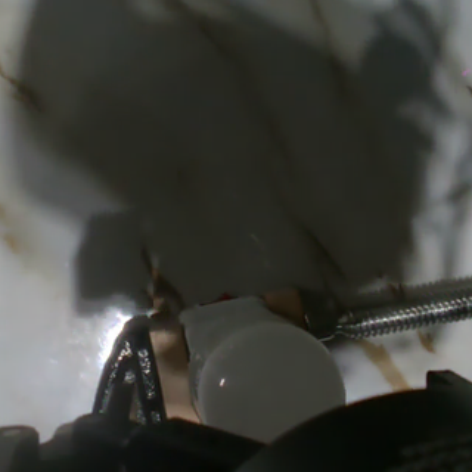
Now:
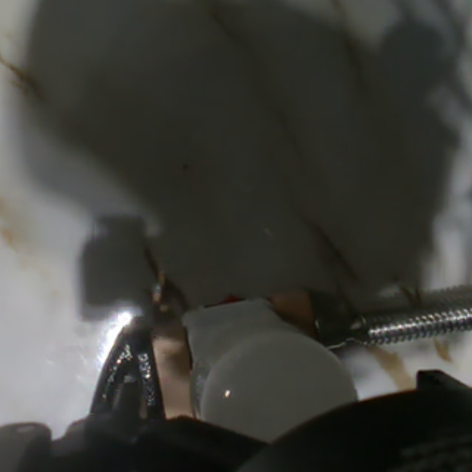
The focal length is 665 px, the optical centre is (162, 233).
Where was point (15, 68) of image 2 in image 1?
[16, 82]
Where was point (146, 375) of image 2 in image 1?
[146, 370]
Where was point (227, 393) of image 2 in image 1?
[223, 381]
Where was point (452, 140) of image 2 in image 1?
[427, 145]
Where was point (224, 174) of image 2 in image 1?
[216, 179]
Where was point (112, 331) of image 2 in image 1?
[112, 330]
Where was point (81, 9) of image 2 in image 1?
[77, 26]
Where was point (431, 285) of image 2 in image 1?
[413, 280]
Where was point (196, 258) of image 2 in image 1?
[191, 260]
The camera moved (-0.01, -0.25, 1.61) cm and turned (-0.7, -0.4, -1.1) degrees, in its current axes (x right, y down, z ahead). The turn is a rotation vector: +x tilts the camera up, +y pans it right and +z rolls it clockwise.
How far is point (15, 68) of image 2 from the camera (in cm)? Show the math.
Match in image 1: (16, 82)
Lens distortion: small
Without the rotation = (16, 82) rotated by (0.7, 0.4, 1.1) degrees = (23, 71)
Disparity in x = 23 − 15 = 8 px, too small to triangulate
Estimated depth ≈ 30.4 cm
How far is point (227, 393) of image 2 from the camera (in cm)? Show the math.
Match in image 1: (223, 381)
Lens distortion: small
Without the rotation = (223, 381) rotated by (0.7, 0.4, 1.1) degrees = (225, 374)
Disparity in y = 374 − 393 = -19 px
Pixels from centre = 374 − 233 = 141 px
Depth = (focal length × move down − pixels from centre × move ahead) ÷ disparity = (665 × (-0.25) − 141 × 1.61) ÷ (-19) = (-166.25 − 227.01) ÷ (-19) = -393.26 ÷ (-19) = 20.7 cm
